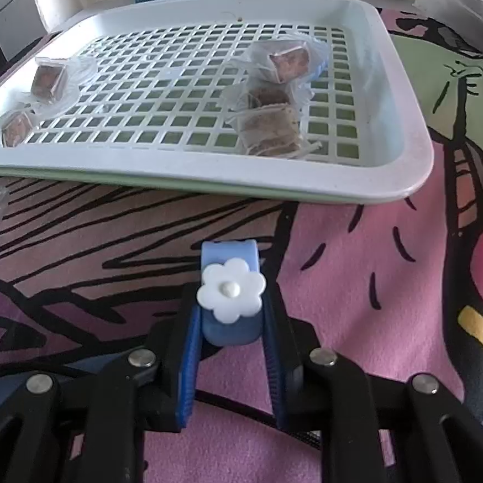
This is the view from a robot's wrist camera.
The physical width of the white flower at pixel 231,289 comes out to two centimetres.
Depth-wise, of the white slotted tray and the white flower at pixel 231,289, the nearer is the white flower.
